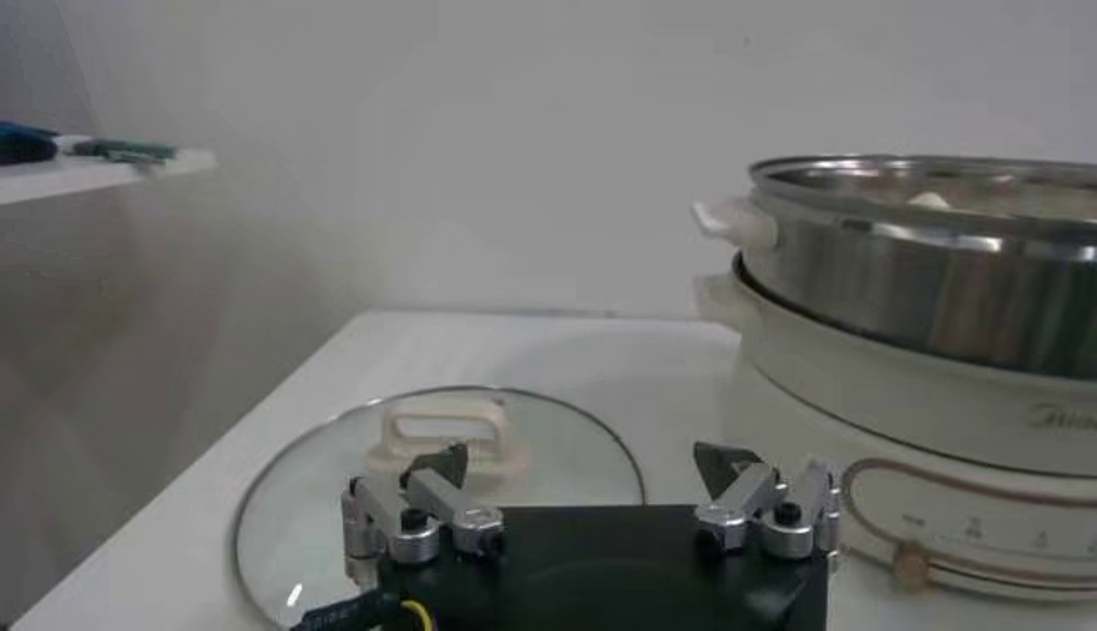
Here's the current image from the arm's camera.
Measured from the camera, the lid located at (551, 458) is 0.446 meters away.
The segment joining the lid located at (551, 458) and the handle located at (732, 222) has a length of 0.223 meters.
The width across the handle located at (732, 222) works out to 0.047 meters.
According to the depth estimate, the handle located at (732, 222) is 0.361 meters from the camera.
